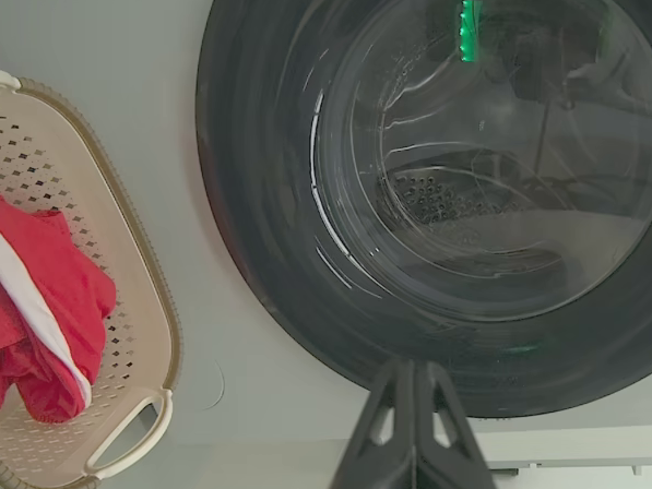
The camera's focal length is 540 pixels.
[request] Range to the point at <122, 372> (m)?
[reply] The image puts the point at <122, 372> at a depth of 0.513 m.
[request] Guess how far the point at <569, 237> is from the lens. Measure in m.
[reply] The range from the camera to the point at <569, 237> is 0.453 m.
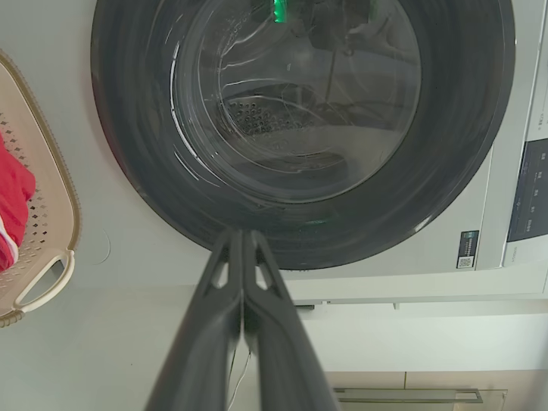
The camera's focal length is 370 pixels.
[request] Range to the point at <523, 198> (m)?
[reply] The image puts the point at <523, 198> at a depth of 0.472 m.
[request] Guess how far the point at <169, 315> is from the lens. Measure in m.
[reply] The range from the camera to the point at <169, 315> is 1.134 m.
